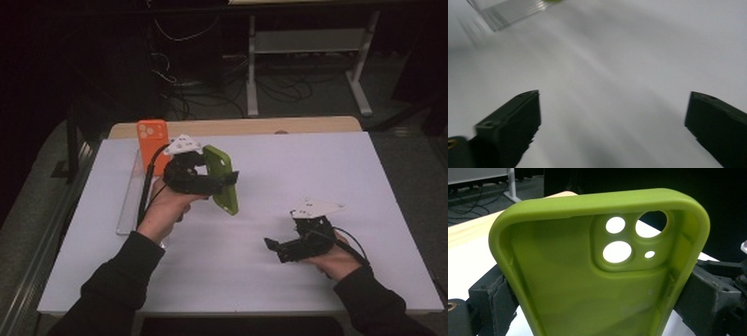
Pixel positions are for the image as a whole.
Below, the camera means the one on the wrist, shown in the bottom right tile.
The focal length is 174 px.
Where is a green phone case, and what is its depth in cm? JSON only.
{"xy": [600, 277], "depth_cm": 8.1}
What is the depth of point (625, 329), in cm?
10.1
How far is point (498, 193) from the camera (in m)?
1.83
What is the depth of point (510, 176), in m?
1.62
